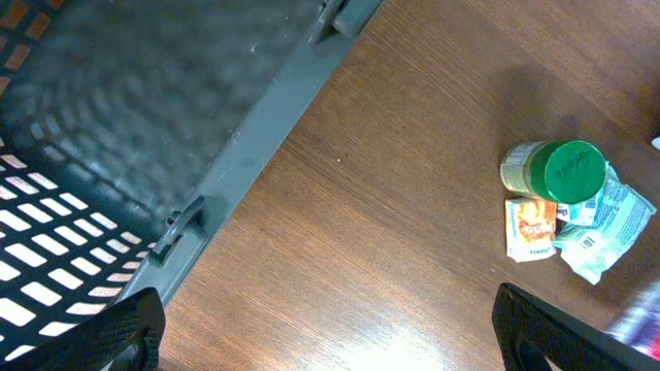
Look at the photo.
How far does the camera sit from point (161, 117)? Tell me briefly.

Somewhere near 35.9 cm.

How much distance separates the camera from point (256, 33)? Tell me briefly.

Roughly 35.7 cm.

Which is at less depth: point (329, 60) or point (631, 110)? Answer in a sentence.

The closer one is point (329, 60).

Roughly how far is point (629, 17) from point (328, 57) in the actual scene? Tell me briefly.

49.1 cm

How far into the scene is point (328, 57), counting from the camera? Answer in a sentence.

It's about 13.1 cm away.

